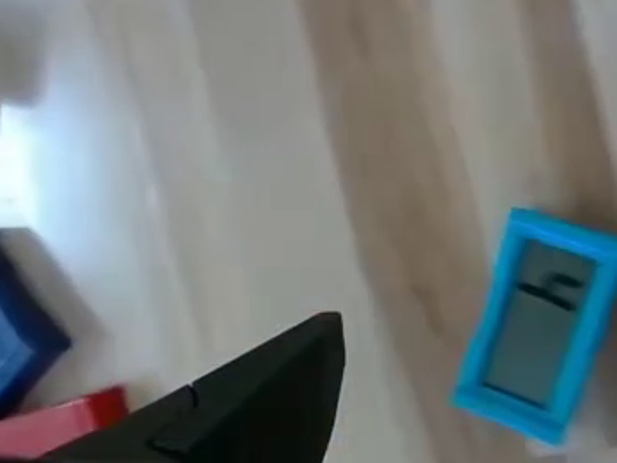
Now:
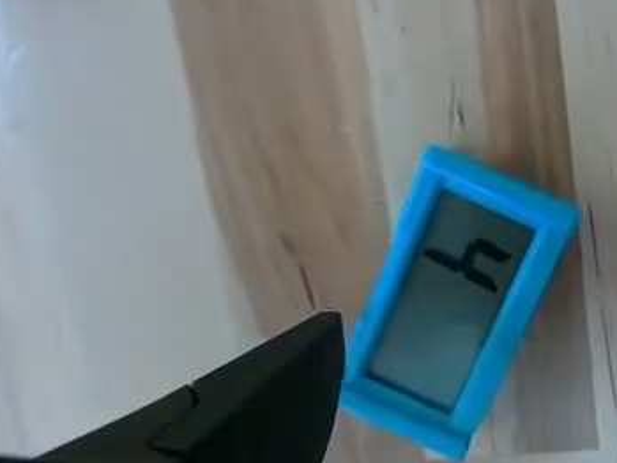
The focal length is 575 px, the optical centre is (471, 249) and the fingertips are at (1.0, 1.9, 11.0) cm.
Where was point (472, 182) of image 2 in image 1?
[547, 231]
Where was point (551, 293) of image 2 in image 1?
out of view
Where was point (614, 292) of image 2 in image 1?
out of view
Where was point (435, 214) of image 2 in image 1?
[522, 257]
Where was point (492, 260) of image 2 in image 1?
[567, 287]
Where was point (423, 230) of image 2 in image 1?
[514, 270]
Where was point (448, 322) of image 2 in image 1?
[539, 338]
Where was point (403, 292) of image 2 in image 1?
[505, 318]
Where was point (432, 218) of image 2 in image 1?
[520, 260]
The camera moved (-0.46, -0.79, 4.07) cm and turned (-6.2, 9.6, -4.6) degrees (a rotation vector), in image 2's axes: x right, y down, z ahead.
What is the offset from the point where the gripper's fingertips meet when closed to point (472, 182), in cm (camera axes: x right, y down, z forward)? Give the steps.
Same point in image 1: (547, 231)
Lens distortion: small
Corrected for the turn = (547, 231) rotated by (6.2, -9.6, 4.6) degrees = (454, 171)
Parallax in x = 454 − 472 = -18 px
Pixels from centre = 454 − 471 = -17 px
Depth = (focal length × move right − pixels from centre × move ahead) ÷ parallax = (575 × (-0.46) − (-17) × 4.07) ÷ (-18) = (-264.5 − (-69.19)) ÷ (-18) = -195.31 ÷ (-18) = 10.9 cm
Right of the camera = (x − centre x) × depth ÷ focal length = (472 − 471) × 10.9 ÷ 575 = 0.0 cm
Down from the camera = (y − centre y) × depth ÷ focal length = (182 − 249) × 10.9 ÷ 575 = -1.3 cm
Offset = (right, down, depth) − fingertips = (0.0, -1.3, 10.9) − (1.0, 1.9, 11.0) = (-1.0, -3.2, -0.1) cm
Is that point where the fingertips would close? no
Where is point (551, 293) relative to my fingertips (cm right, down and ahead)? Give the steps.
Same point in image 1: out of view, so can't triangulate
Estimated depth ≈ 13.3 cm
Right of the camera = (x − centre x) × depth ÷ focal length = (551 − 471) × 13.3 ÷ 575 = 1.9 cm
Down from the camera = (y − centre y) × depth ÷ focal length = (293 − 249) × 13.3 ÷ 575 = 1.0 cm
Offset = (right, down, depth) − fingertips = (1.9, 1.0, 13.3) − (1.0, 1.9, 11.0) = (0.9, -0.9, 2.3) cm
Is that point where the fingertips would close? no
